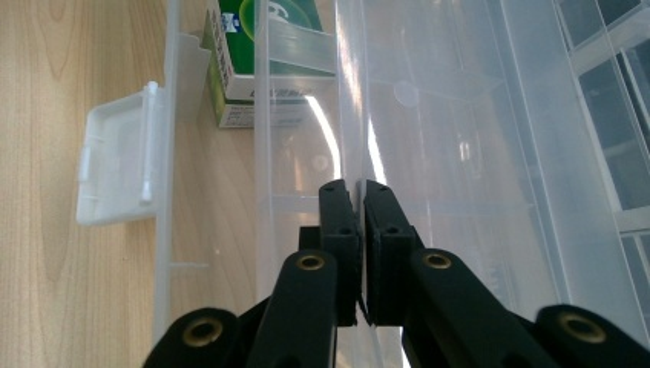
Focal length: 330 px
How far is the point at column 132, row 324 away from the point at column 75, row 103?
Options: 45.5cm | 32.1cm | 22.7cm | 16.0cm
16.0cm
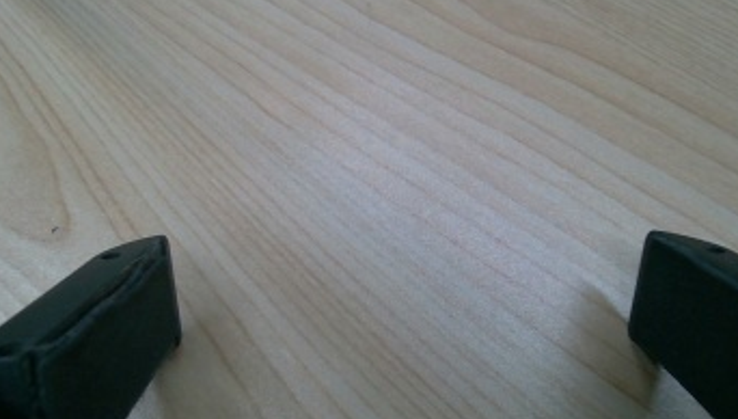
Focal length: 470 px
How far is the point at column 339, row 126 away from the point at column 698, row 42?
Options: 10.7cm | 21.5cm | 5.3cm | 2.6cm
10.7cm
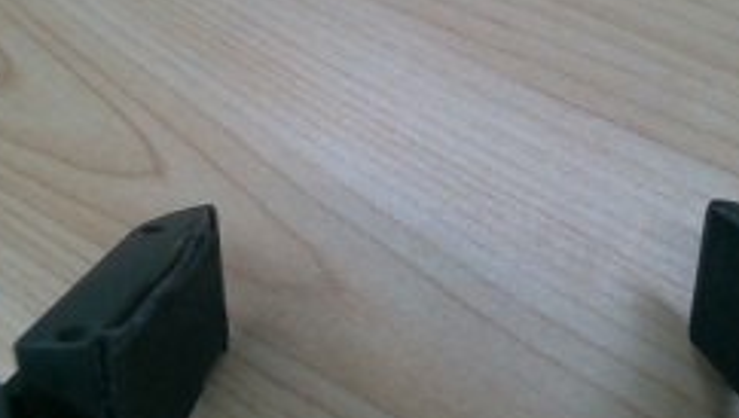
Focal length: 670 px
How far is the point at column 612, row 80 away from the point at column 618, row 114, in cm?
0.8cm
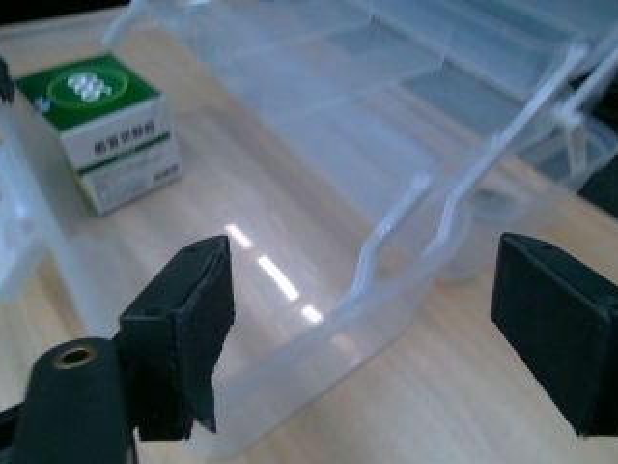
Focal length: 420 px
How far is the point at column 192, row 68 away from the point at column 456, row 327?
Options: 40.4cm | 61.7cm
40.4cm
